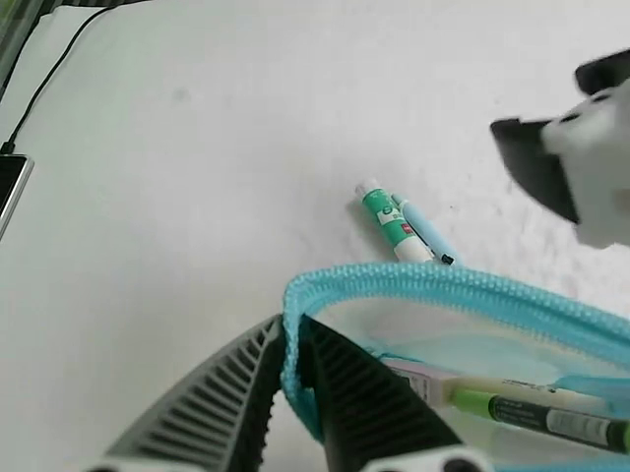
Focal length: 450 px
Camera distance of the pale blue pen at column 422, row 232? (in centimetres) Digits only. 26.9
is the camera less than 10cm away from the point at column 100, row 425 No.
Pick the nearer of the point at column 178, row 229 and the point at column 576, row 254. point at column 576, row 254
